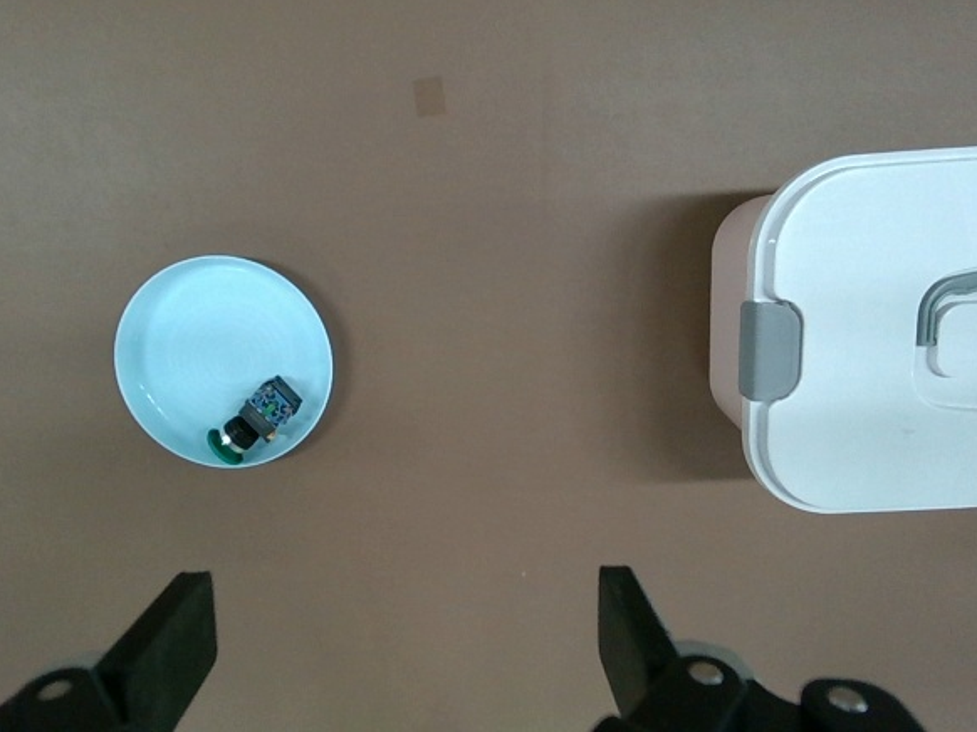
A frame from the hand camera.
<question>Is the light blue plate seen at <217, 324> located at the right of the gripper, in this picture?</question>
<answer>no</answer>
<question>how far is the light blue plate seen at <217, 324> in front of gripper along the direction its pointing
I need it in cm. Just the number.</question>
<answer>39.9</answer>
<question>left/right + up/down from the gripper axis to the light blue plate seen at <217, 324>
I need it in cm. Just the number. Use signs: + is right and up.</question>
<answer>[-19.2, 3.7]</answer>
